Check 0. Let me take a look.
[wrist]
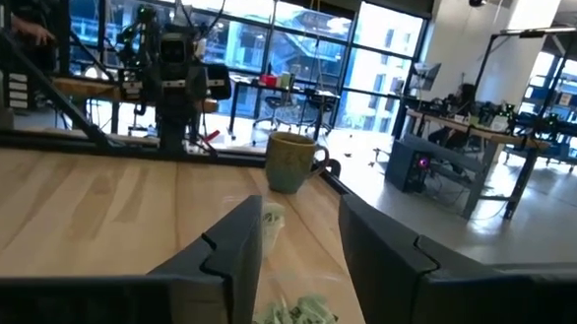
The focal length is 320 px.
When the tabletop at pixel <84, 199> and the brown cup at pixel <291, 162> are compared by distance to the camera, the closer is the tabletop.
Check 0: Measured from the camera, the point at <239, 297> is 2.6 inches away.
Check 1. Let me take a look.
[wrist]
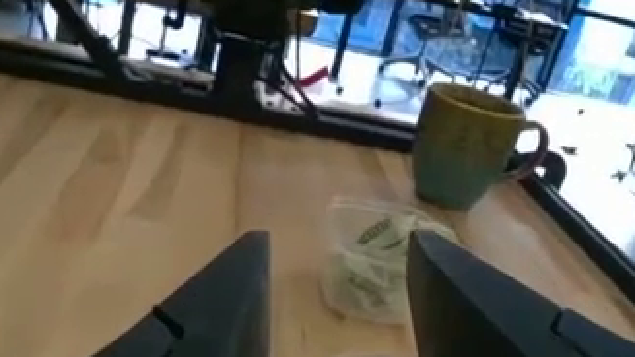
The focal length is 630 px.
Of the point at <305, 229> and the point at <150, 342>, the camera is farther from the point at <305, 229>.
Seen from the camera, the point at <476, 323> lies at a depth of 3.2 inches.
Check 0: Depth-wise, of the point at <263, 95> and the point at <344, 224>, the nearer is the point at <344, 224>.
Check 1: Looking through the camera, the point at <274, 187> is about 23.9 inches away.
